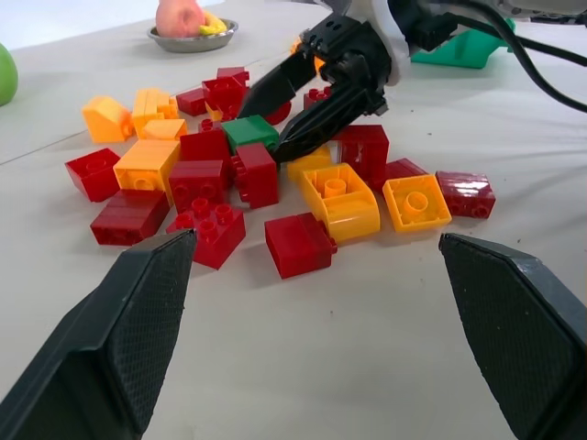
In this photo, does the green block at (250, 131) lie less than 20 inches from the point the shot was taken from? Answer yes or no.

yes

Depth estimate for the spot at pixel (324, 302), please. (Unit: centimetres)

18.6 centimetres

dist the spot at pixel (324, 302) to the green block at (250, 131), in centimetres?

13.7 centimetres

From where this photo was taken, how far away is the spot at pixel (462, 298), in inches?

3.6 inches

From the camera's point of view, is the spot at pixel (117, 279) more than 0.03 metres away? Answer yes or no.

yes

